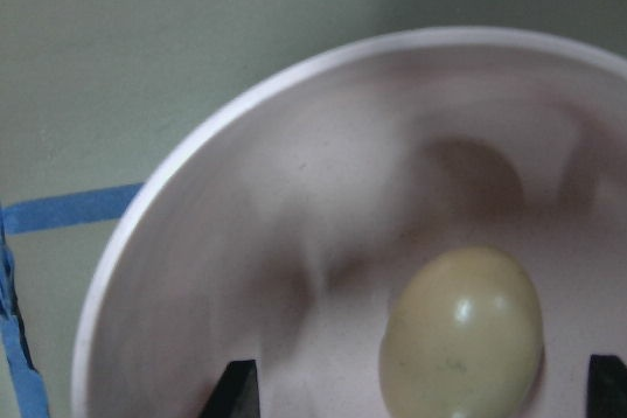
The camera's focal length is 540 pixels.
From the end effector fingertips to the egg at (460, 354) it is 0.029 m.
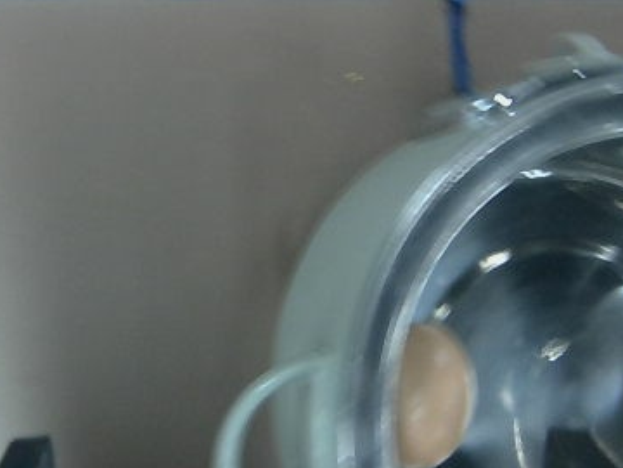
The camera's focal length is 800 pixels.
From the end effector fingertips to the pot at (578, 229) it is 0.235 m.
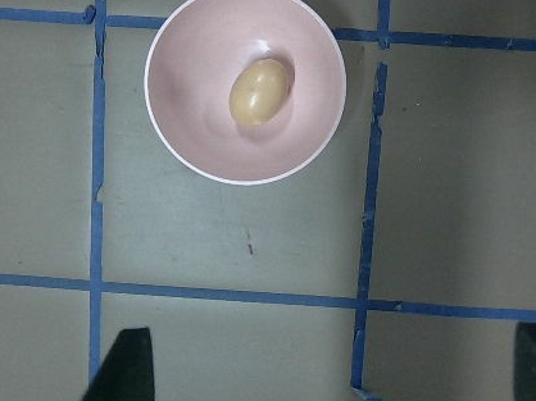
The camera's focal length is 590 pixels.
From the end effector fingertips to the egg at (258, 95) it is 0.316 m.
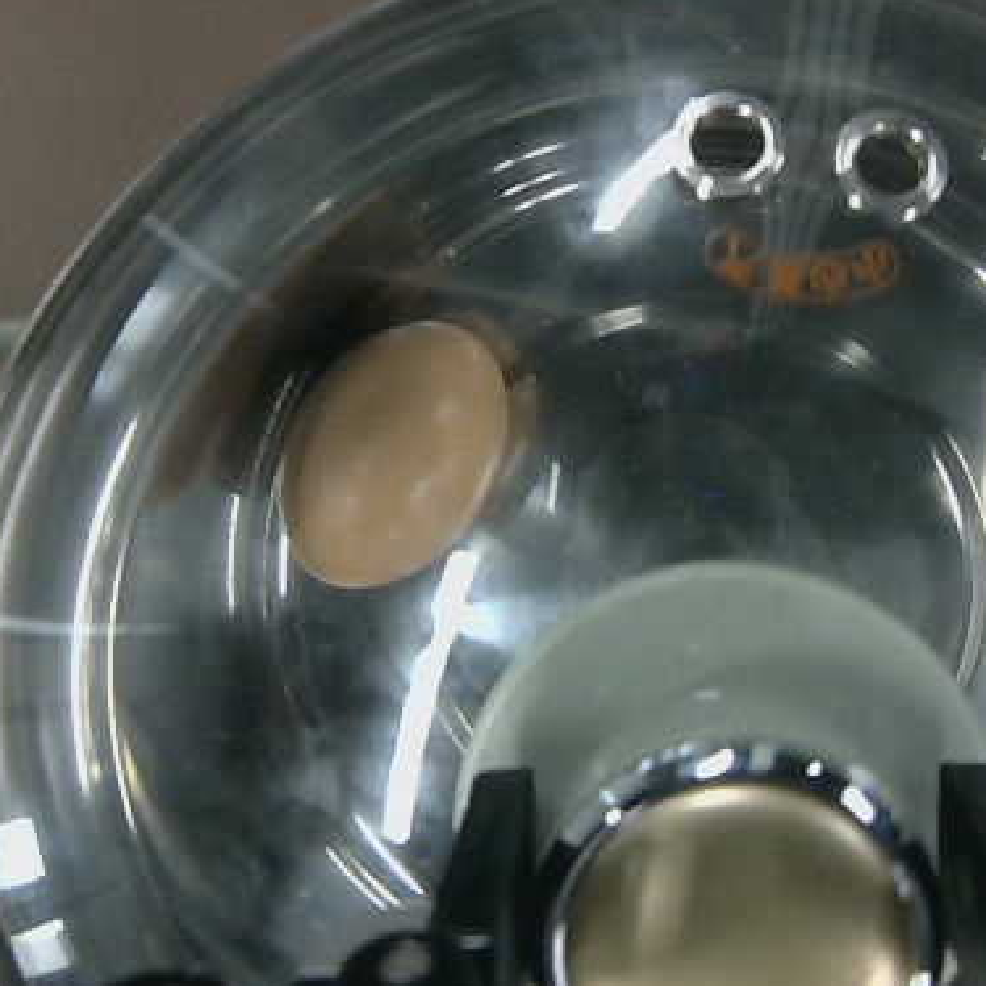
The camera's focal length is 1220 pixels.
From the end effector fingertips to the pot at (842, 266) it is 0.129 m.
